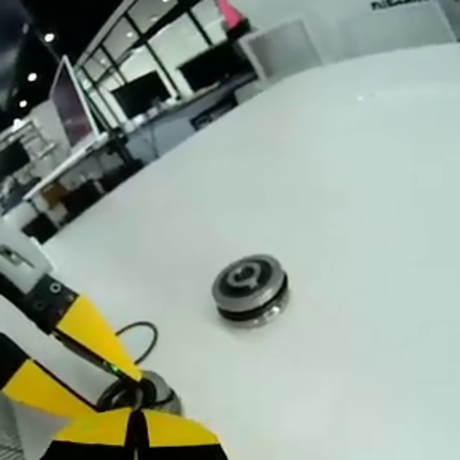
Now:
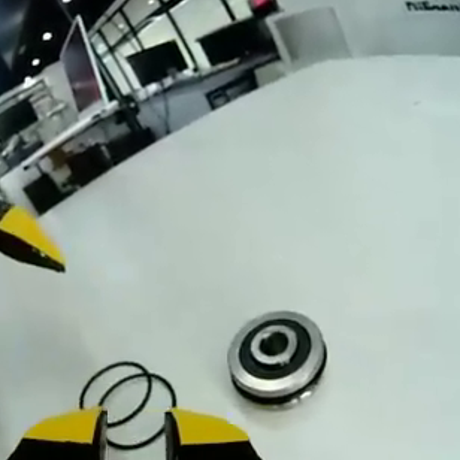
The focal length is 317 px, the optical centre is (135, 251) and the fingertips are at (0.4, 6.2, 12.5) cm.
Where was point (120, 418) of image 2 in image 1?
[136, 358]
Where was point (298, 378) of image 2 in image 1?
[263, 292]
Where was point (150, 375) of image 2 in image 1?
[154, 326]
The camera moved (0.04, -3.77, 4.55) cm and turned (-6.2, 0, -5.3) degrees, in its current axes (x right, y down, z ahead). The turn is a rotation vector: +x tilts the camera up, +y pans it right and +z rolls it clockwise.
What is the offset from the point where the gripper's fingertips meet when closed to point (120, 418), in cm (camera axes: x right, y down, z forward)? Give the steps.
Match in image 1: (136, 358)
Lens distortion: too large to triangulate
Depth by eye ~ 14.5 cm
Right of the camera ~ -0.8 cm
Down from the camera ~ 8.5 cm
Offset = (right, down, depth) - fingertips = (-0.8, 8.5, 14.5) - (0.4, 6.2, 12.5) = (-1.2, 2.3, 2.0) cm
Would the fingertips close on that exact spot? no
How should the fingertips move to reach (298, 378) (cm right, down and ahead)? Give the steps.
Match in image 1: (263, 292)
Lens distortion: too large to triangulate
Depth by eye ~ 10.1 cm
Right of the camera ~ 6.1 cm
Down from the camera ~ 4.8 cm
Offset = (right, down, depth) - fingertips = (6.1, 4.8, 10.1) - (0.4, 6.2, 12.5) = (5.7, -1.4, -2.4) cm
Would the fingertips close on that exact spot? no
